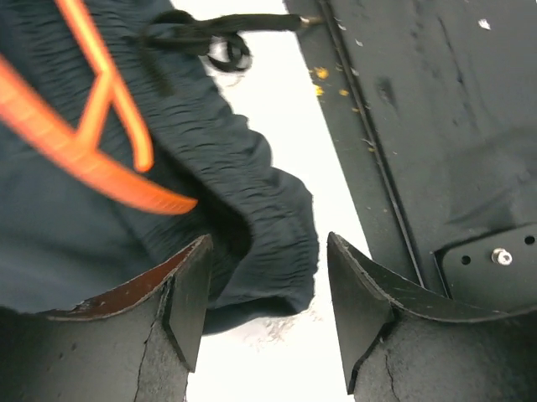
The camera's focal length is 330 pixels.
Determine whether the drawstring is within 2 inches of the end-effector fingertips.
No.
